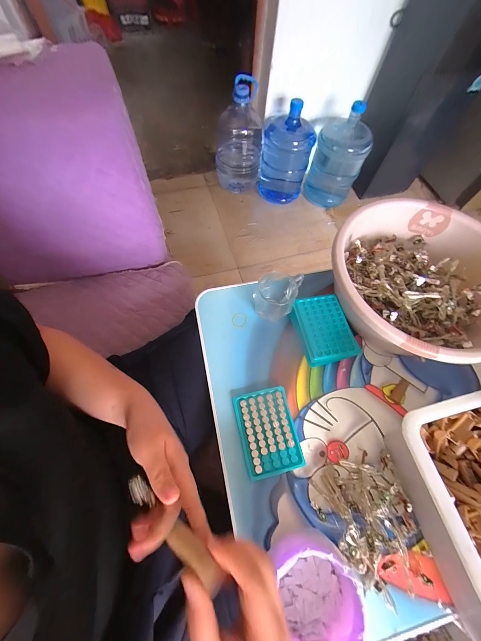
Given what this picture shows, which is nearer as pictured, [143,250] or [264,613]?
[264,613]

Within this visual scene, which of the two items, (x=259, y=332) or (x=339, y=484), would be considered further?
(x=259, y=332)

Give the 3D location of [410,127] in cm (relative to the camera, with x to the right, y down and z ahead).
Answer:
(78.5, -89.0, 115.3)

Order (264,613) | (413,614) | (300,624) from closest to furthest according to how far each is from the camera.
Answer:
(264,613)
(300,624)
(413,614)

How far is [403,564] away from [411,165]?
1652 millimetres

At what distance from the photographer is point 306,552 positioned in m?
0.30

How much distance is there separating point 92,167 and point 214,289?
30.2cm

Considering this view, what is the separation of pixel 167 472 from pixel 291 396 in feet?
0.88

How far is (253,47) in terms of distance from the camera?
127.3 cm

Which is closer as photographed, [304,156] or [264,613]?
[264,613]

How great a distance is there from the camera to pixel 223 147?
1259 mm

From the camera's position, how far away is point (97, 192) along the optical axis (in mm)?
478

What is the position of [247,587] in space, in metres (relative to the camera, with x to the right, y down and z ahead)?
(0.006, 0.204, 0.191)

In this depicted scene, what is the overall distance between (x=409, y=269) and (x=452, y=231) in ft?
0.44

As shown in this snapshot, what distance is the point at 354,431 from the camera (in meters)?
0.44

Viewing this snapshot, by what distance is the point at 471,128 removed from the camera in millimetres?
1175

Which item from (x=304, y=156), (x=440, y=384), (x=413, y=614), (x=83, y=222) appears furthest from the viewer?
(x=304, y=156)

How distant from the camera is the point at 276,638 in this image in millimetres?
179

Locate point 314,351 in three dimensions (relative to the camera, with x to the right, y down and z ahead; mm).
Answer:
(132, 55, 446)

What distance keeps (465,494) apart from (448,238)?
0.47 m

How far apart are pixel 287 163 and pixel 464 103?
30.97 inches

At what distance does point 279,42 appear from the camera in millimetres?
1062

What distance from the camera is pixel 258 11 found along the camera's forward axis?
108.3cm
